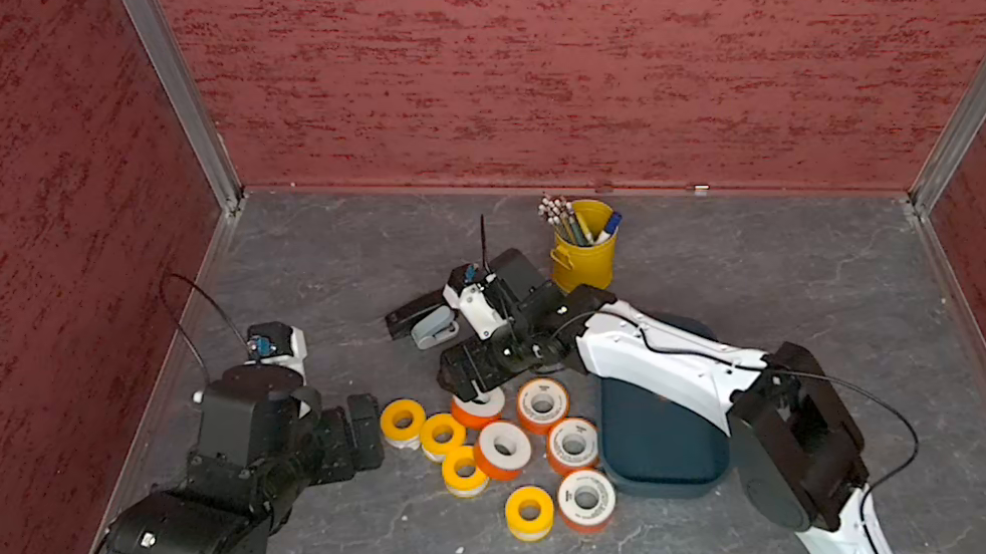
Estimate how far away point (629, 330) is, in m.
0.667
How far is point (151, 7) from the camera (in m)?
0.978
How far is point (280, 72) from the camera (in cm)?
109.1
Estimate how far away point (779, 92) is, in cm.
111.1
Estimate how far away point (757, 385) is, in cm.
58.3
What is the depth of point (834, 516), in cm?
59.2
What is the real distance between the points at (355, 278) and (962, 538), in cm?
88.6
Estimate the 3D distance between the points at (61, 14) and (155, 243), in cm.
33.1
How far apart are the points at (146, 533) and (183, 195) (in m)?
0.788
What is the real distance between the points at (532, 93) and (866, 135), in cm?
55.1
